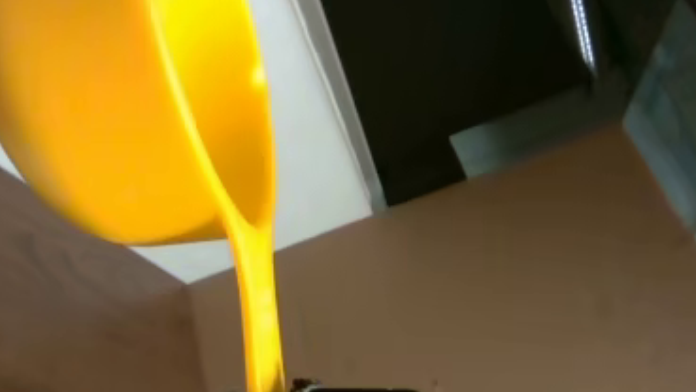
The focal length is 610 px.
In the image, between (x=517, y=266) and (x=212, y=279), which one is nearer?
(x=517, y=266)

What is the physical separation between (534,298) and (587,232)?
13.0 centimetres

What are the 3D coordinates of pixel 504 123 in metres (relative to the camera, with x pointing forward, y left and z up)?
(1.057, -0.255, 0.120)

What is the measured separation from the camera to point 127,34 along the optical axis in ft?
0.235

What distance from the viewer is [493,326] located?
92.6 centimetres

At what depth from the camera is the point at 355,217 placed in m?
1.068

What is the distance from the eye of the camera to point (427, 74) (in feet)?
2.806

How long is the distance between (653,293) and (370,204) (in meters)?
0.431

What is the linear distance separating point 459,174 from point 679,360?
1.336 ft

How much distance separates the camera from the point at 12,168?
0.635 m

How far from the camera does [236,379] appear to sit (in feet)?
3.272

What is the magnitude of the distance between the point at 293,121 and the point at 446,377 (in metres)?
0.441

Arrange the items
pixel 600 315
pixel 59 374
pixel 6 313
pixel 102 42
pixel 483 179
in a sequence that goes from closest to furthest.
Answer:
pixel 102 42 → pixel 6 313 → pixel 59 374 → pixel 600 315 → pixel 483 179

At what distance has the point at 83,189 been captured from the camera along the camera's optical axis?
0.081 m

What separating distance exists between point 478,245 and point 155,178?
93.7 cm

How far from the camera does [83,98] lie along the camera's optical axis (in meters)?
0.075

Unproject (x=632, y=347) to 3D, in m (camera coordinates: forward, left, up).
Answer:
(0.875, -0.383, -0.207)

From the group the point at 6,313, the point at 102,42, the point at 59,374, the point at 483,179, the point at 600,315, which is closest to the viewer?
the point at 102,42

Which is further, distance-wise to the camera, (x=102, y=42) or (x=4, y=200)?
(x=4, y=200)

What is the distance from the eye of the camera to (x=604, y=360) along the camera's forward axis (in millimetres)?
874

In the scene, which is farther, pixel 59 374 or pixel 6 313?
pixel 59 374

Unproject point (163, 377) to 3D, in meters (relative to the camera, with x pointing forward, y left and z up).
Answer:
(0.855, 0.268, -0.263)
